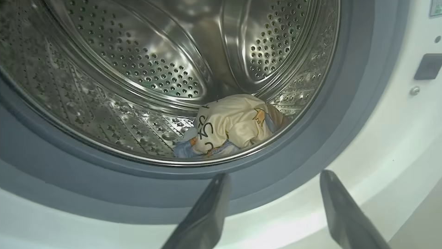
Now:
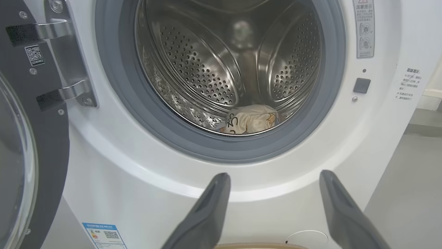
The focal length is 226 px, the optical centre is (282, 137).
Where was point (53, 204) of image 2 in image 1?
out of view
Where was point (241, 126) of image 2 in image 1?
[219, 135]
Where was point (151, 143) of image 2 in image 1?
[71, 224]
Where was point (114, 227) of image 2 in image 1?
out of view
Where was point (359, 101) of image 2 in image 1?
[421, 93]
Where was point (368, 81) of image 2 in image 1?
[441, 57]
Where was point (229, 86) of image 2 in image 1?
[189, 73]
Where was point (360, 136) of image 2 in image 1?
[416, 145]
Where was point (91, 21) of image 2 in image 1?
out of view
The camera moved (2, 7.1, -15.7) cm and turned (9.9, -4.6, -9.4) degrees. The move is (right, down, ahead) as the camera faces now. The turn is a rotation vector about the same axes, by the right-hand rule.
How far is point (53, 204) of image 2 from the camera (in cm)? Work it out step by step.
Same point in image 1: out of view, so can't triangulate
Estimated depth: about 26.1 cm
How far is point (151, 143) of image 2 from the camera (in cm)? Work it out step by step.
Same point in image 1: (71, 224)
Lens distortion: too large to triangulate
Estimated depth: about 35.0 cm
